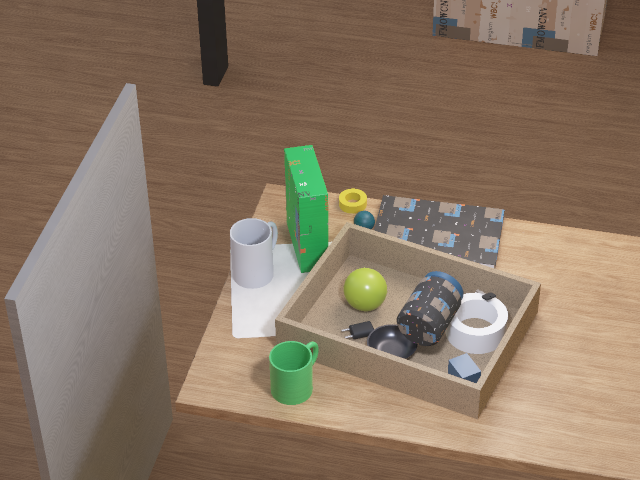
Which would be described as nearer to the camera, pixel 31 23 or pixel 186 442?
pixel 186 442

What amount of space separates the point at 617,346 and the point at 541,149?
1813 mm

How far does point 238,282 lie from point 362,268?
0.252m

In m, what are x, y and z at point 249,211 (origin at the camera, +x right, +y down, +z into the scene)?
(-0.201, -0.081, 4.383)

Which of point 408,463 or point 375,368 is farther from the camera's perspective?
point 408,463

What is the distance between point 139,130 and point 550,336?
96.1 centimetres

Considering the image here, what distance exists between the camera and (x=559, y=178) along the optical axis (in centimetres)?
447.8

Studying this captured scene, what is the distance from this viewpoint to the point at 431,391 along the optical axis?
8.895 ft

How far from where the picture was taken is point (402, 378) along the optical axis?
2726 mm

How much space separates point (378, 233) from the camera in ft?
9.713

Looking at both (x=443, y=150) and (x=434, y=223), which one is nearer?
(x=434, y=223)

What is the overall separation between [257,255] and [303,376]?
1.015 ft

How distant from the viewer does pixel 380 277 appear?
286.9 centimetres

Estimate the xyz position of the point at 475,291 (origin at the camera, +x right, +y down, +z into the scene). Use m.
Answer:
(0.296, 0.098, 2.925)

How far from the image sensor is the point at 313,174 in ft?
9.555

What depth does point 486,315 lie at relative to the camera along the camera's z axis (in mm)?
2873

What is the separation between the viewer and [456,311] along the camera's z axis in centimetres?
278.4
